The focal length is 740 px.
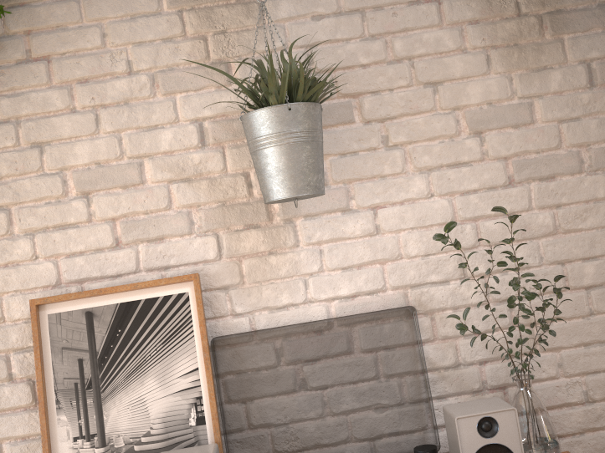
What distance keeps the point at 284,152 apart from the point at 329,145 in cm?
28

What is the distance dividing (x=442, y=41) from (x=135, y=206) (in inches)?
34.7

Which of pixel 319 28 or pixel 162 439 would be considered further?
pixel 319 28

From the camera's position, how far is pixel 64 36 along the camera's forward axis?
185cm

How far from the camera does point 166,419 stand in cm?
174

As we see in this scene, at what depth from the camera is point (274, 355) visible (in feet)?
6.01

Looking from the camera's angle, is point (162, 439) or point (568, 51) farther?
point (568, 51)

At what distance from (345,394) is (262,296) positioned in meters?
0.32

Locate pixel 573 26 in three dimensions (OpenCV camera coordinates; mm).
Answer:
(693, -512, 1904)

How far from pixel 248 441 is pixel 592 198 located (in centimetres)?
106

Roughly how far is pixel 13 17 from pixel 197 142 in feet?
1.83

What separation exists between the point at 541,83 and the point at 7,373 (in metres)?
1.52

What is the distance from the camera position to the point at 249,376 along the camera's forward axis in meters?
1.82

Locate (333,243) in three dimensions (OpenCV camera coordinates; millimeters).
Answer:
(78, 43, 1863)

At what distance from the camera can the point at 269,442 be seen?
181 cm

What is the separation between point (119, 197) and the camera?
1843 millimetres

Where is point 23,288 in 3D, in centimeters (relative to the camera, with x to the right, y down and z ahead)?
(-69, 15, 183)

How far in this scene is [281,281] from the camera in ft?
6.08

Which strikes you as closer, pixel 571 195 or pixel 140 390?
pixel 140 390

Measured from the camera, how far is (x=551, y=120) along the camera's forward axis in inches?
74.5

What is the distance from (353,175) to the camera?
187cm
